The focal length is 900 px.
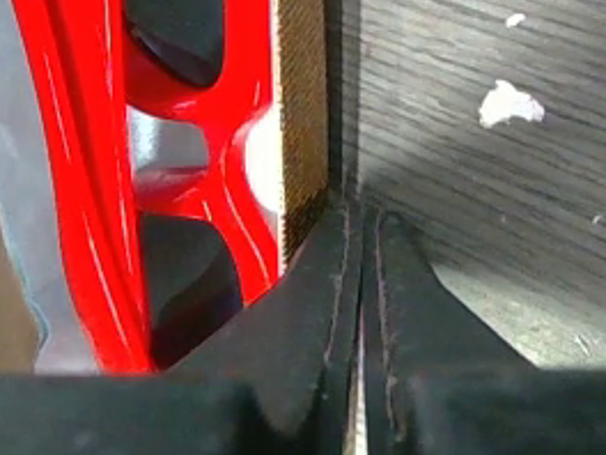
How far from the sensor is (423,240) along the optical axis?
14.7 centimetres

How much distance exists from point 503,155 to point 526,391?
97 millimetres

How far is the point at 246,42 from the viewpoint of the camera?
0.413 ft

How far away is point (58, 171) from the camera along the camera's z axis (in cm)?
13.7

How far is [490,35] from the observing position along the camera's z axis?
0.393 ft

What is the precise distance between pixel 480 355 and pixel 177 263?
73 mm

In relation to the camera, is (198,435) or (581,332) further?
(581,332)

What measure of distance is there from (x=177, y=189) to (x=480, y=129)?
4.9cm

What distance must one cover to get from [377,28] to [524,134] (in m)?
0.028

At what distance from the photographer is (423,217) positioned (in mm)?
144

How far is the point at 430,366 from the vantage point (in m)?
0.083

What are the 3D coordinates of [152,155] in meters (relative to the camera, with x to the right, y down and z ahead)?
(-0.024, -0.012, 0.147)

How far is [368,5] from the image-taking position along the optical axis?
0.133 meters

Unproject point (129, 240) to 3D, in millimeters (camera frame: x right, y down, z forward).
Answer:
(-25, 2, 137)

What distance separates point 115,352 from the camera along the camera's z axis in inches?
5.82

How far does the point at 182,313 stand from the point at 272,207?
0.026 m

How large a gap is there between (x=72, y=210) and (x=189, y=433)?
108mm

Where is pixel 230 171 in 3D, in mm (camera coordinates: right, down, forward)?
(-11, -9, 139)

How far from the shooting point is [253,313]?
0.328 feet
